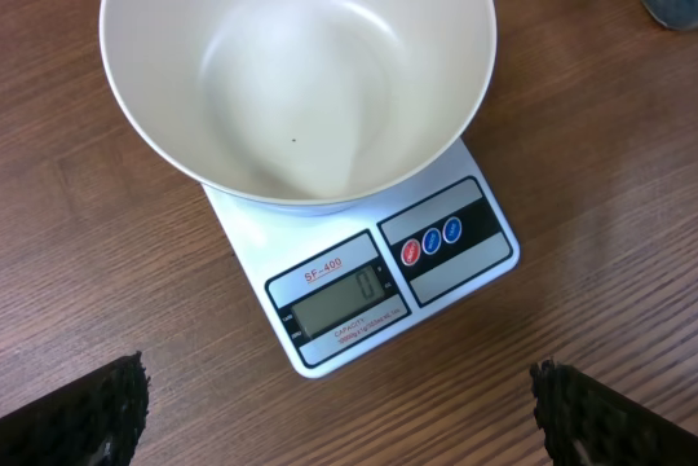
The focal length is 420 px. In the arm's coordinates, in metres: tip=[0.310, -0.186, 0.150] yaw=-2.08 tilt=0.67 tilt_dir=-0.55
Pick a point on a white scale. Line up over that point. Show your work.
White scale: at (357, 269)
Spot straight below the gripper: (339, 347)
Error right in the picture ~ 0.009 m
Error up in the picture ~ 0.043 m
Picture right, in the arm's axes = (cos(yaw), sin(yaw)) = (cos(-2.08), sin(-2.08)) = (-0.487, -0.873)
Picture up, in the arm's axes = (-sin(yaw), cos(yaw)) = (0.873, -0.487)
Move = error right * picture right + error up * picture up = 0.009 * (-0.487, -0.873) + 0.043 * (0.873, -0.487) = (0.033, -0.029) m
Goal = tip + move = (0.310, -0.186) + (0.033, -0.029) = (0.343, -0.215) m
Length of the move = sqrt(0.033**2 + (-0.029)**2) = 0.044 m
Lined up already (within 0.02 m)? 0.044 >= 0.02, so no
